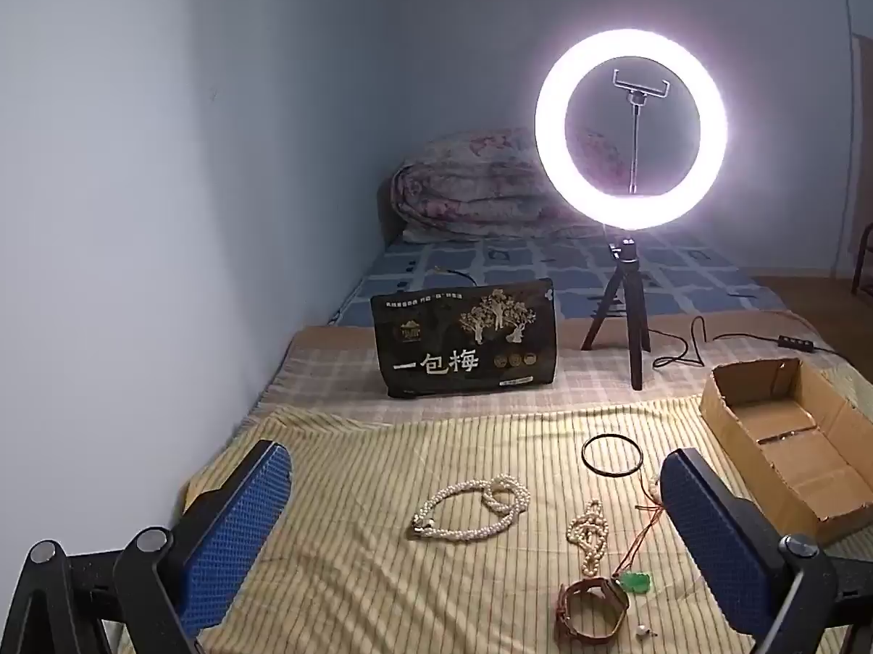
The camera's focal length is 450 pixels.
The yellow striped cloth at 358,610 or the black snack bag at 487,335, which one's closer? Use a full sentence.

The nearer to the camera, of the black snack bag at 487,335 and the yellow striped cloth at 358,610, is the yellow striped cloth.

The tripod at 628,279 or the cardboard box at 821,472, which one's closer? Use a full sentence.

The nearer to the camera, of the cardboard box at 821,472 and the tripod at 628,279, is the cardboard box.

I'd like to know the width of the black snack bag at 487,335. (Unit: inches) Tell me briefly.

The black snack bag at 487,335 measures 5.6 in across.

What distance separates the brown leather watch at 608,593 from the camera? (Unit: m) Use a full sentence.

Looking through the camera, the brown leather watch at 608,593 is about 0.305 m away.

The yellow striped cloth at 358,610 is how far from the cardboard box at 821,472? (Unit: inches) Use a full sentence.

Measured in 3D, the distance from the cardboard box at 821,472 to the yellow striped cloth at 358,610 is 19.9 in.

